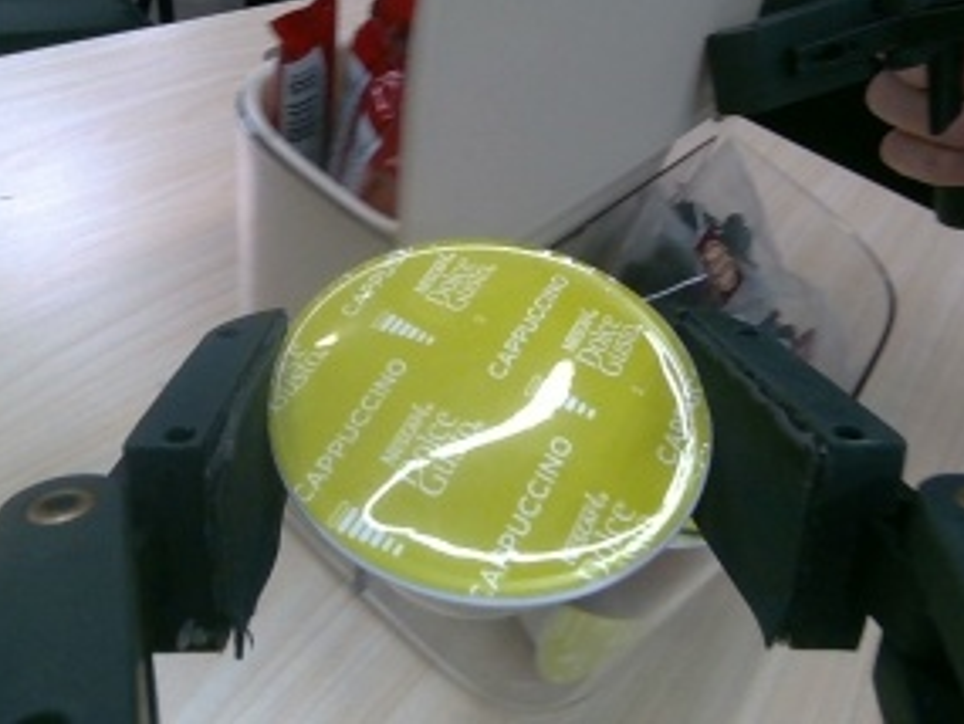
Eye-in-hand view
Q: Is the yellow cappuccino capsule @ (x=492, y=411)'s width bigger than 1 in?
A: Yes
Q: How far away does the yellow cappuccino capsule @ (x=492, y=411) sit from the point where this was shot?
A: 8.1 cm
